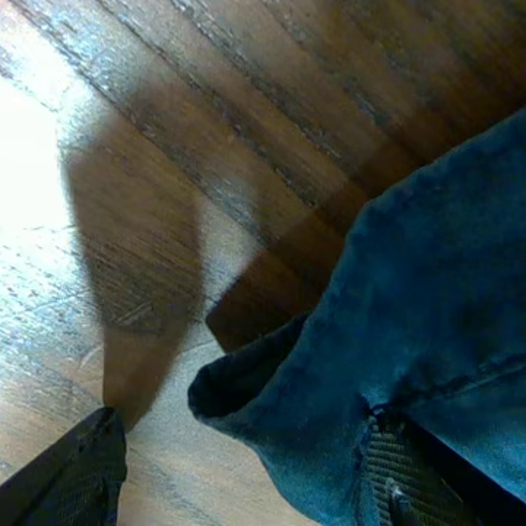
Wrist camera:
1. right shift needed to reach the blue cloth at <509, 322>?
yes
